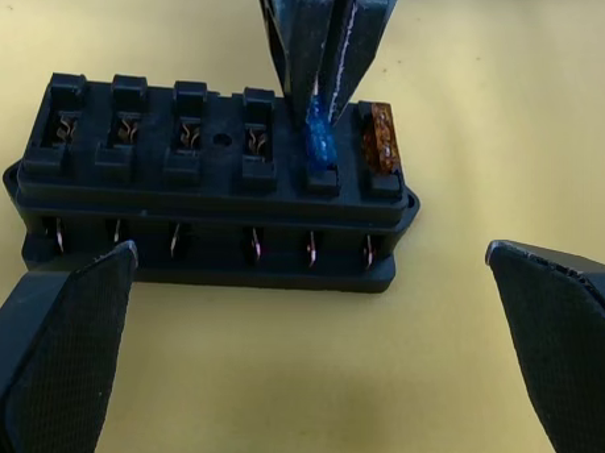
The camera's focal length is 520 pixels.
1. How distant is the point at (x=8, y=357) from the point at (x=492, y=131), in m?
0.164 metres
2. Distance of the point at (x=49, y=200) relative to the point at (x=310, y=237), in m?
0.064 metres
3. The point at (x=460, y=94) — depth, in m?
0.189 metres
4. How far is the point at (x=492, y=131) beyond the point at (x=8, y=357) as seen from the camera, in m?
0.122 metres
